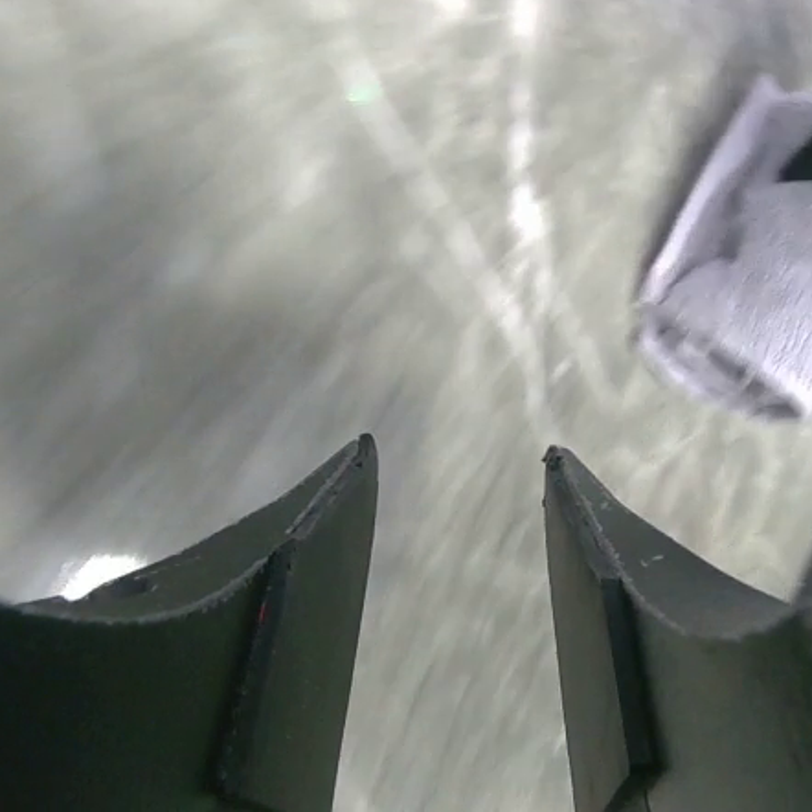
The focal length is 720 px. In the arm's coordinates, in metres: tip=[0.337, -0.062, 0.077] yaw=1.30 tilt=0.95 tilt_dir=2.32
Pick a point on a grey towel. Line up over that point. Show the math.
Grey towel: pixel (759, 287)
Where the gripper would land: (327, 413)
Offset right in the picture ≈ 0.149 m
Offset up in the picture ≈ 0.037 m
Picture right, in the arm's axes = (cos(yaw), sin(yaw)) = (cos(1.30), sin(1.30)) = (0.267, 0.964)
Picture up, in the arm's axes = (-sin(yaw), cos(yaw)) = (-0.964, 0.267)
Move = offset right × picture right + offset up × picture up = 0.149 × (0.267, 0.964) + 0.037 × (-0.964, 0.267) = (0.004, 0.154) m
Target = tip + move = (0.337, -0.062) + (0.004, 0.154) = (0.341, 0.092) m
Distance to move = √(0.004² + 0.154²) = 0.154 m
Lined up already (within 0.02 m)? 0.154 ≥ 0.02, so no
